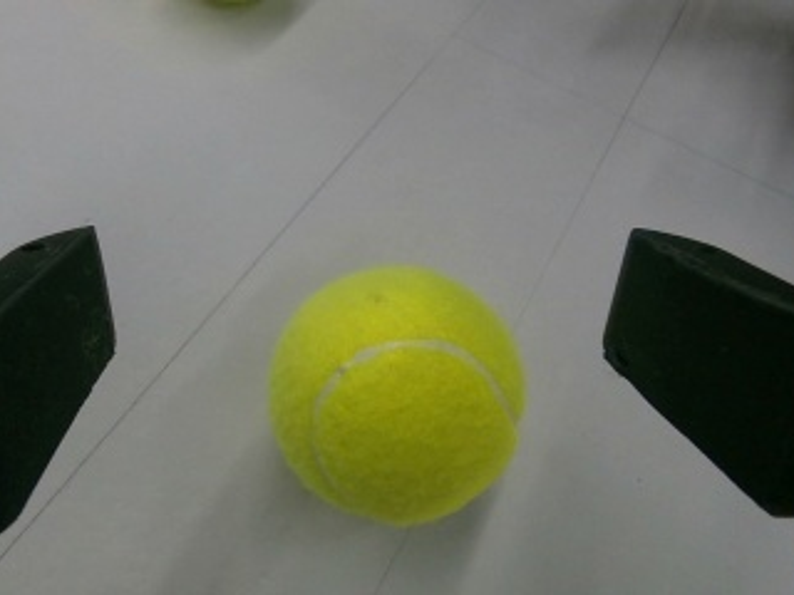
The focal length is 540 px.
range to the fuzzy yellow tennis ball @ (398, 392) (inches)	4.5
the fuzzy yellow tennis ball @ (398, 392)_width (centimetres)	6.2
